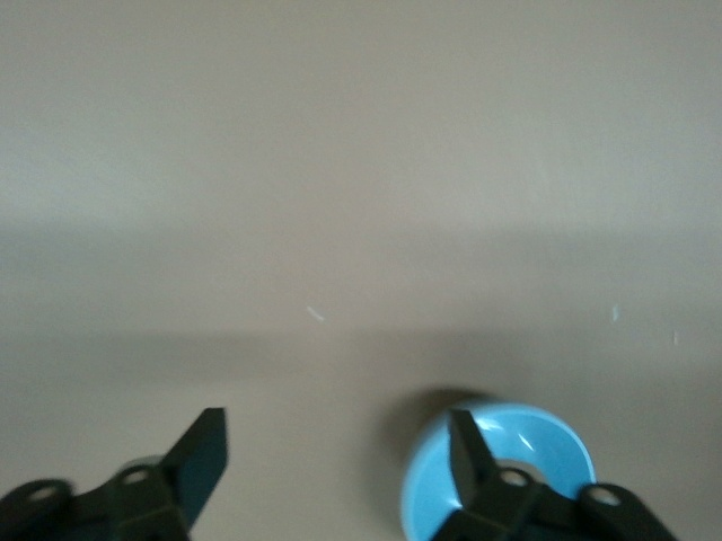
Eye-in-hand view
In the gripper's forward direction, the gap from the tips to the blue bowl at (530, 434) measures 5.9 inches.
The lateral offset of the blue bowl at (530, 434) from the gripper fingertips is 5.2 inches to the right.
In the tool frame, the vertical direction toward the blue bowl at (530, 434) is down.
